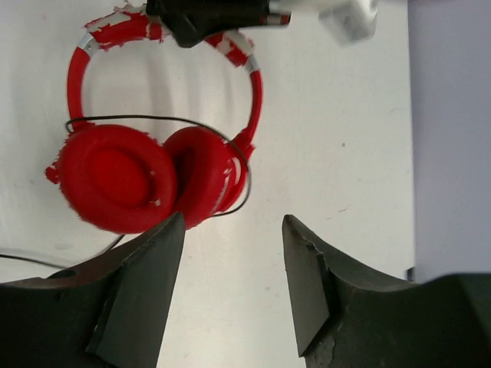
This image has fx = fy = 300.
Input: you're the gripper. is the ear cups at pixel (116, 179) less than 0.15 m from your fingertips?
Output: yes
